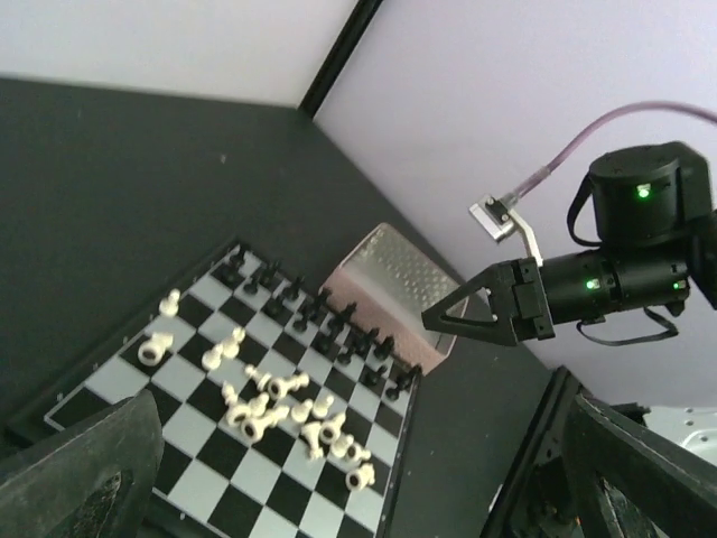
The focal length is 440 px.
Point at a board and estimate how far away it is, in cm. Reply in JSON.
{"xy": [222, 487], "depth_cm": 31.7}
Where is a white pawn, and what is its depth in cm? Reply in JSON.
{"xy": [170, 303], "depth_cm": 39.2}
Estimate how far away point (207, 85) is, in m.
0.740
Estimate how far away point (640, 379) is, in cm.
72.6
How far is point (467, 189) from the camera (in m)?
0.810
